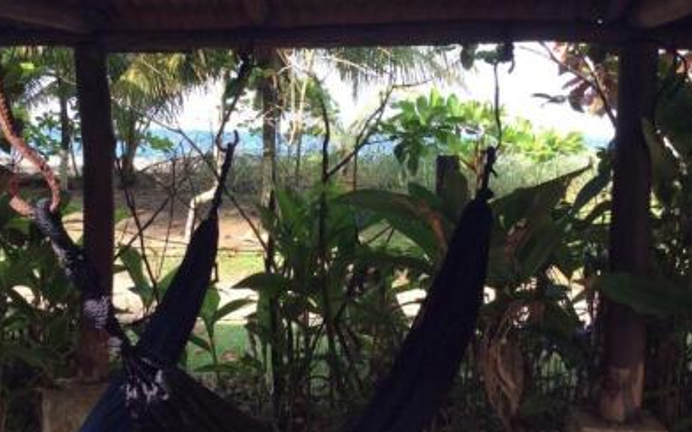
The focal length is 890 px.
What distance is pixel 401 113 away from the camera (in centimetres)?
313

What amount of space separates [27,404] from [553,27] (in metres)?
2.08

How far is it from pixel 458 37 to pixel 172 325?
111cm

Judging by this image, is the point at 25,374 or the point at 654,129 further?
the point at 25,374

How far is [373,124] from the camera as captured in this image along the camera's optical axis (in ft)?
10.5

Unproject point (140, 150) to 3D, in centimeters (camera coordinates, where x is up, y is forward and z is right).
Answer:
(46, 615, -144)

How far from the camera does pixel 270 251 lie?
9.27ft

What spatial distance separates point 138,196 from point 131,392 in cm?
967

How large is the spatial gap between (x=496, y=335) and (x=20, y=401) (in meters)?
1.62

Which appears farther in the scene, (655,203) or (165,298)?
(655,203)

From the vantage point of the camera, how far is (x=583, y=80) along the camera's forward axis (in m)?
3.30

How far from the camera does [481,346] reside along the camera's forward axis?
2.57 metres

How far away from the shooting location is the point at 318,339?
2.86 m

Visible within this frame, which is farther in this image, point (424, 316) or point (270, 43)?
point (270, 43)

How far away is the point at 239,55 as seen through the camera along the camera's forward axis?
8.58 feet

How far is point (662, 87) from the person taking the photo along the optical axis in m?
2.48

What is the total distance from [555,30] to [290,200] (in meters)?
0.95

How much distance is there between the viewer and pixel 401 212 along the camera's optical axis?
2.56m

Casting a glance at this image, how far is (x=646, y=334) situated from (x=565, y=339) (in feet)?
0.78

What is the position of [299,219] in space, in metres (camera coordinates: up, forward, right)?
(-0.01, 2.82, -0.15)

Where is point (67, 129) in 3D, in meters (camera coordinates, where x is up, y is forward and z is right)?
(0.29, 2.88, -0.92)
